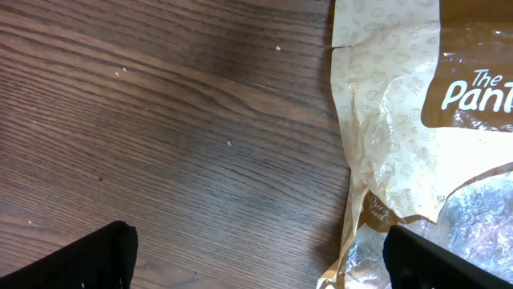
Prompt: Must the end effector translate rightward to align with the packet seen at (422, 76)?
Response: yes

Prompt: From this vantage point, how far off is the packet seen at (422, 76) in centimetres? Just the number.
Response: 11.3

